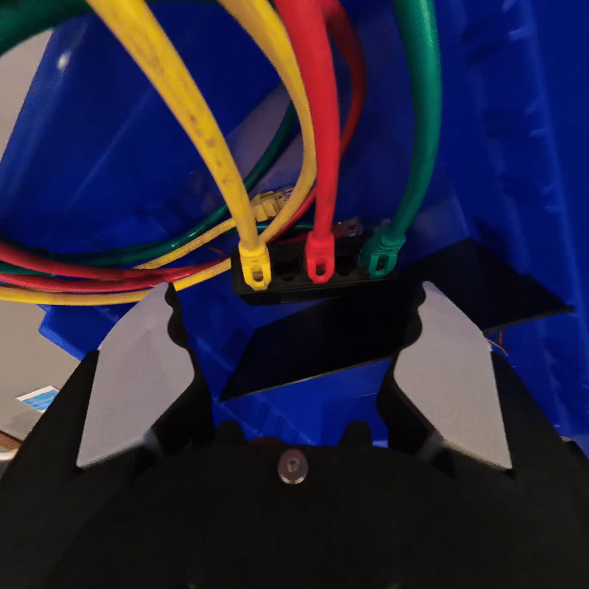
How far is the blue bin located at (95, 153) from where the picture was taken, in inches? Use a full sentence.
Seen from the camera, the blue bin located at (95, 153) lies at a depth of 3.5 in.
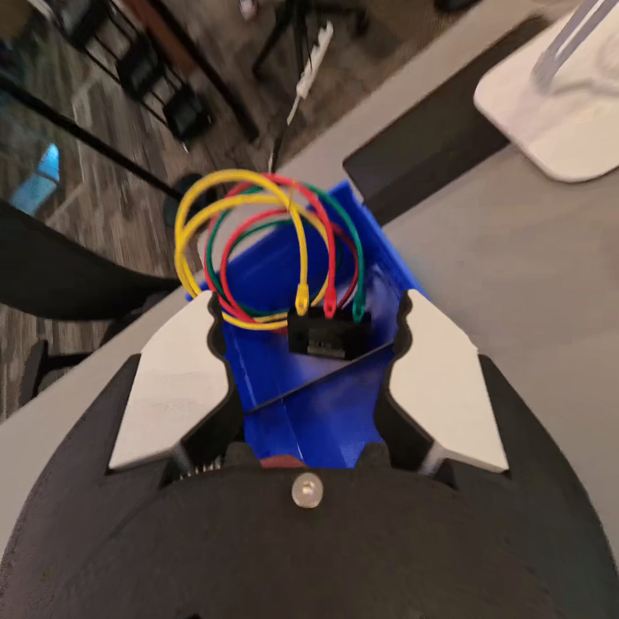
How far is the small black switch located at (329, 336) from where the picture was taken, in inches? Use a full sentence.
Seen from the camera, the small black switch located at (329, 336) lies at a depth of 10.4 in.
